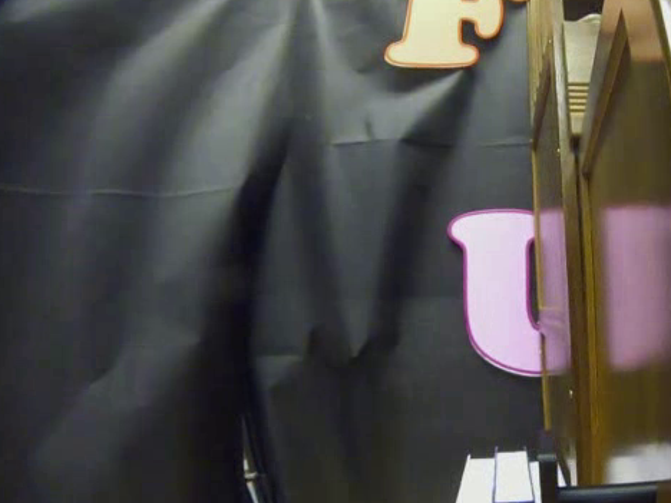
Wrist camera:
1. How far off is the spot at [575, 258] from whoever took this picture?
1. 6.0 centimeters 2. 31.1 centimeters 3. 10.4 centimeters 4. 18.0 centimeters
2. 31.1 centimeters
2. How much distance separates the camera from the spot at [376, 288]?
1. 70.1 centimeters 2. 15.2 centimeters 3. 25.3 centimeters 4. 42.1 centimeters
1. 70.1 centimeters
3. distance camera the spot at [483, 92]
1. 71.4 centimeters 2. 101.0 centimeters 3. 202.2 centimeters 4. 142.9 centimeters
1. 71.4 centimeters
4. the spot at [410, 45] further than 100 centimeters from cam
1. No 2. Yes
1. No
